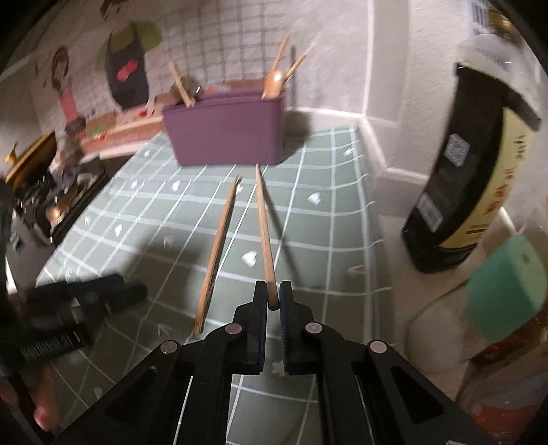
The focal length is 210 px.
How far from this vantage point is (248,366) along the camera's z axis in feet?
0.21

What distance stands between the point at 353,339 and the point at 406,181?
6.73 inches

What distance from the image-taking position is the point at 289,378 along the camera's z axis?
0.12 metres

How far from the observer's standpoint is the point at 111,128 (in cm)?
44.4

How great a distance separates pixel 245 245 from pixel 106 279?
5.62 inches

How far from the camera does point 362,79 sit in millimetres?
274

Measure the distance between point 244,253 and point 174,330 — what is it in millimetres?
99

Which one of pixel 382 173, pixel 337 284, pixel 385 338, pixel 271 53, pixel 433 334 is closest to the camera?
pixel 433 334

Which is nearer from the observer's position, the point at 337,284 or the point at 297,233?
the point at 337,284

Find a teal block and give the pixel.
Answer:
[507, 284]

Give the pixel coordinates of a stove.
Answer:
[51,205]

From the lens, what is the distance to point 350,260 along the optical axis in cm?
18.7

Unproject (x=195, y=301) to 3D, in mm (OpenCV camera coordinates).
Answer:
(-68, 61, 170)

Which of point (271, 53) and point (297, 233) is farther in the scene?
point (271, 53)

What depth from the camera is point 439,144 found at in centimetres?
15.7

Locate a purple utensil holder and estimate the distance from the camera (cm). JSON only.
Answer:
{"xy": [226, 130], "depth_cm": 26.6}

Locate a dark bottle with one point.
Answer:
[472,171]

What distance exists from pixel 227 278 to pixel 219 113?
21.3cm

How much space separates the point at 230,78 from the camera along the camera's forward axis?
12.73 inches

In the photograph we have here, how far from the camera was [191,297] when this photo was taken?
0.566 feet

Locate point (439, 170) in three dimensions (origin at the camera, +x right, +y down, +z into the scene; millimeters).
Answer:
(139, -51, 130)
